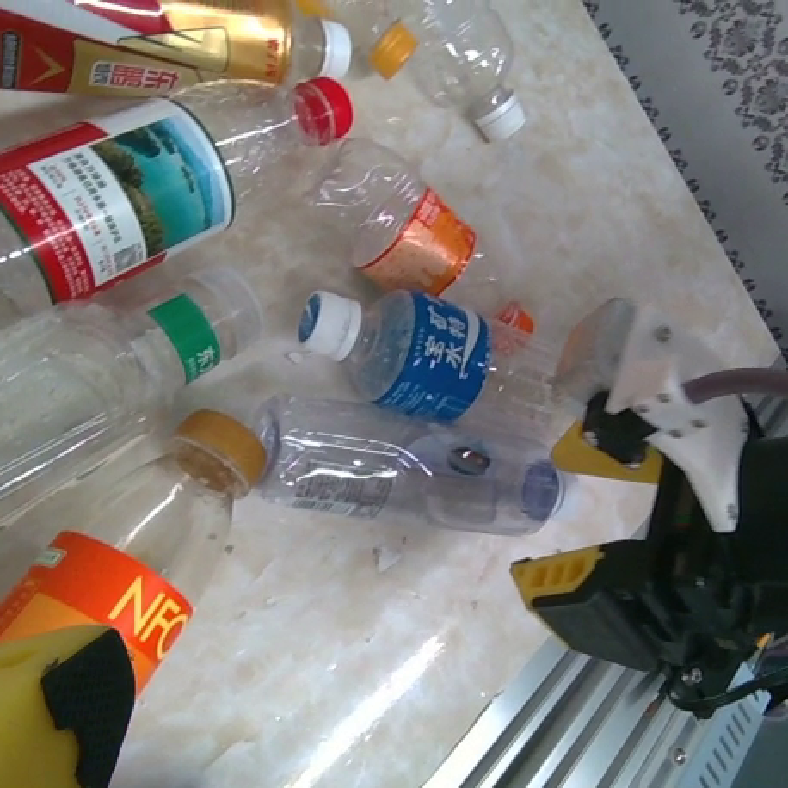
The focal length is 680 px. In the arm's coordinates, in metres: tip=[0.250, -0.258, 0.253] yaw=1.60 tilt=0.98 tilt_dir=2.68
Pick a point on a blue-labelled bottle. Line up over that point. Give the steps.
Blue-labelled bottle: pixel (424, 357)
Where the gripper would land: (155, 667)
Gap right in the picture ≈ 0.096 m
Gap up in the picture ≈ 0.142 m
Picture right, in the arm's axes = (cos(yaw), sin(yaw)) = (cos(1.60), sin(1.60)) = (-0.029, 1.000)
Picture up, in the arm's axes = (-sin(yaw), cos(yaw)) = (-1.000, -0.029)
Move = gap right × picture right + gap up × picture up = 0.096 × (-0.029, 1.000) + 0.142 × (-1.000, -0.029) = (-0.145, 0.092) m
Target = tip + move = (0.250, -0.258) + (-0.145, 0.092) = (0.105, -0.166) m
Length of the move = √((-0.145)² + 0.092²) = 0.172 m
Already lined up (within 0.02 m)? 0.172 ≥ 0.02, so no
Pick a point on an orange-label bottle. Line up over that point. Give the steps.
Orange-label bottle: pixel (83, 584)
Where the gripper would land: (155, 667)
Gap right in the picture ≈ -0.029 m
Gap up in the picture ≈ 0.026 m
Picture right, in the arm's axes = (cos(yaw), sin(yaw)) = (cos(1.60), sin(1.60)) = (-0.029, 1.000)
Picture up, in the arm's axes = (-sin(yaw), cos(yaw)) = (-1.000, -0.029)
Move = gap right × picture right + gap up × picture up = -0.029 × (-0.029, 1.000) + 0.026 × (-1.000, -0.029) = (-0.025, -0.030) m
Target = tip + move = (0.250, -0.258) + (-0.025, -0.030) = (0.225, -0.288) m
Length of the move = √((-0.025)² + (-0.030)²) = 0.039 m
Already lined up (within 0.02 m)? 0.039 ≥ 0.02, so no
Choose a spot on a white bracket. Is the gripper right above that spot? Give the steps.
White bracket: pixel (702, 437)
Where the gripper would land: (155, 667)
Gap right in the picture ≈ 0.125 m
Gap up in the picture ≈ 0.071 m
Picture right, in the arm's axes = (cos(yaw), sin(yaw)) = (cos(1.60), sin(1.60)) = (-0.029, 1.000)
Picture up, in the arm's axes = (-sin(yaw), cos(yaw)) = (-1.000, -0.029)
Move = gap right × picture right + gap up × picture up = 0.125 × (-0.029, 1.000) + 0.071 × (-1.000, -0.029) = (-0.075, 0.123) m
Target = tip + move = (0.250, -0.258) + (-0.075, 0.123) = (0.175, -0.135) m
Length of the move = √((-0.075)² + 0.123²) = 0.144 m
Lined up (within 0.02 m)? 0.144 ≥ 0.02, so no
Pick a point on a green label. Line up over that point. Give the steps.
Green label: pixel (179, 317)
Where the gripper would land: (155, 667)
Gap right in the picture ≈ -0.013 m, ignoring height (the point only appears right of the landing spot because of the viewpoint)
Gap up in the picture ≈ 0.135 m
Picture right, in the arm's axes = (cos(yaw), sin(yaw)) = (cos(1.60), sin(1.60)) = (-0.029, 1.000)
Picture up, in the arm's axes = (-sin(yaw), cos(yaw)) = (-1.000, -0.029)
Move = gap right × picture right + gap up × picture up = -0.013 × (-0.029, 1.000) + 0.135 × (-1.000, -0.029) = (-0.135, -0.017) m
Target = tip + move = (0.250, -0.258) + (-0.135, -0.017) = (0.115, -0.275) m
Length of the move = √((-0.135)² + (-0.017)²) = 0.136 m
Already lined up (within 0.02 m)? 0.136 ≥ 0.02, so no
